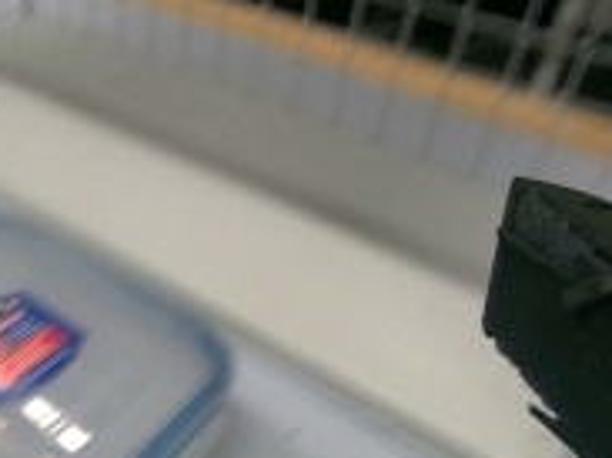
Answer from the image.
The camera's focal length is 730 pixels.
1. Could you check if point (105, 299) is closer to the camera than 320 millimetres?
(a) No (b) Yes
(b)
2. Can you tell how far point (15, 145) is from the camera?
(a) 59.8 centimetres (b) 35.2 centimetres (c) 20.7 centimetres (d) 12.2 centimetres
(b)
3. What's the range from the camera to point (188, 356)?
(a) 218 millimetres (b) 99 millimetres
(a)
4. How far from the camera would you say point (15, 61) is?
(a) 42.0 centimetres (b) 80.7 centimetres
(a)
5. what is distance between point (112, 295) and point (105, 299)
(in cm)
0.3 centimetres
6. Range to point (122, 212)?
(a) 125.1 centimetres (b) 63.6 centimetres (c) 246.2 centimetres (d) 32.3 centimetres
(d)
